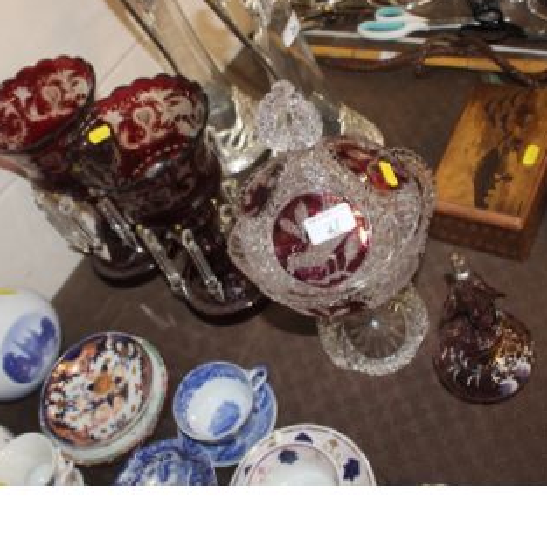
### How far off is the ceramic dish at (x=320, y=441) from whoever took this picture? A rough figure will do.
1113 millimetres

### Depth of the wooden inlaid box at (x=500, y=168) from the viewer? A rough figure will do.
1190 millimetres

